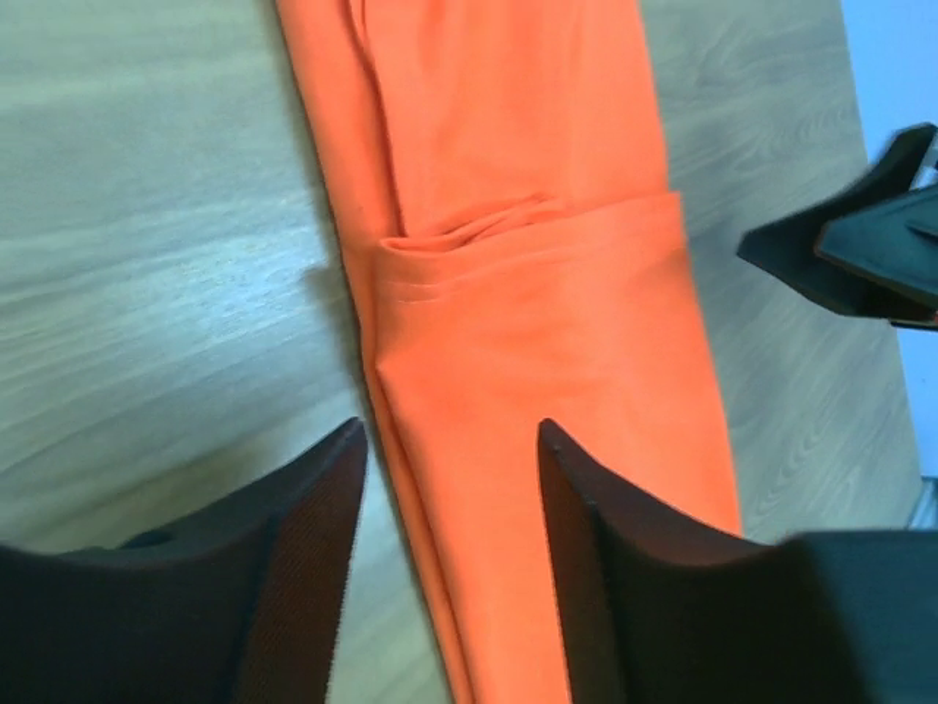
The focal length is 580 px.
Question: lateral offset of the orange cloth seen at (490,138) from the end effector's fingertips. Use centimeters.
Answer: 1.3 right

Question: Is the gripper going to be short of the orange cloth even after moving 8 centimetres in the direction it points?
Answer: yes

